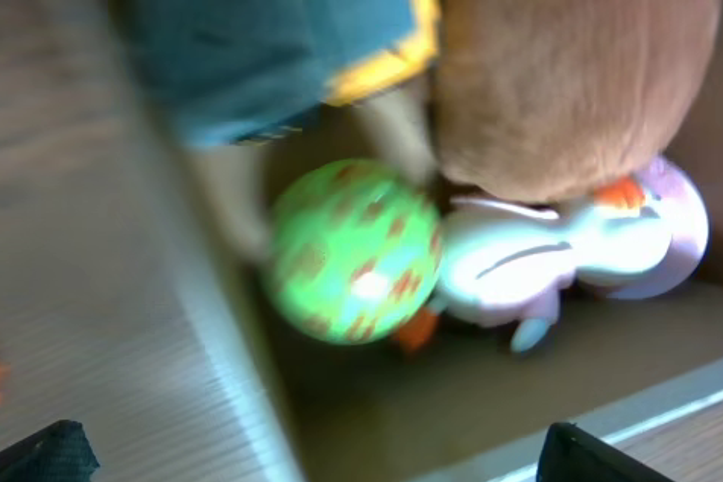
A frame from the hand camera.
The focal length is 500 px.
- If pixels are streamed from the bottom row upward, does the brown plush toy at pixel 570,75 arrive before the pink duck toy at pixel 617,241?
- No
- If this photo were mirrored left to right, would the pink duck toy at pixel 617,241 end up on the left half?
- Yes
- Which side edge of the image, right or left, would the pink duck toy at pixel 617,241 reach first if pushed sideways along the shortest route out?
- Right
